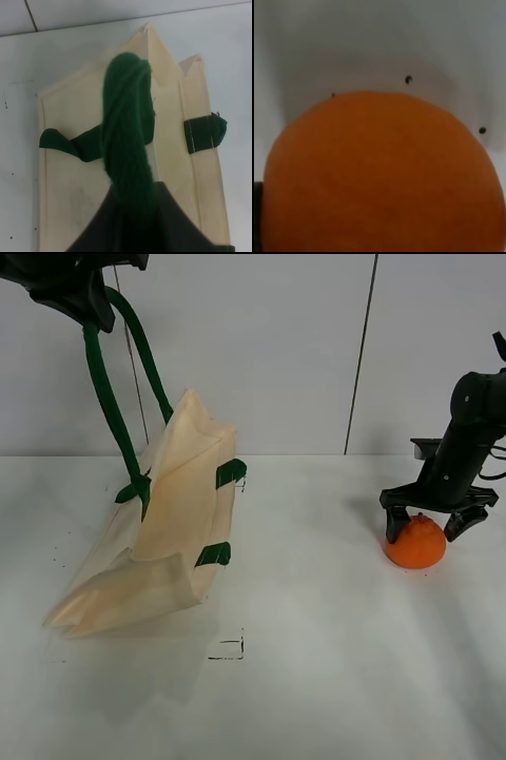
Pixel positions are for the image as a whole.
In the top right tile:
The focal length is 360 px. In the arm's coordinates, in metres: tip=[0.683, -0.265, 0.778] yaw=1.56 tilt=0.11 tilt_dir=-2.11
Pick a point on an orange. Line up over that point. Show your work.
Orange: at (384, 179)
Spot straight below the gripper: (392, 203)
Error right in the picture ≈ -0.002 m
Error up in the picture ≈ 0.017 m
Picture right, in the arm's axes = (cos(yaw), sin(yaw)) = (cos(1.56), sin(1.56)) = (0.011, 1.000)
Picture up, in the arm's axes = (-sin(yaw), cos(yaw)) = (-1.000, 0.011)
Move = error right · picture right + error up · picture up = -0.002 · (0.011, 1.000) + 0.017 · (-1.000, 0.011) = (-0.017, -0.002) m
New position = tip + move = (0.683, -0.265) + (-0.017, -0.002) = (0.666, -0.267) m
Distance to move = √((-0.017)² + (-0.002)²) = 0.017 m
Already lined up (within 0.02 m)? 0.017 < 0.02, so yes
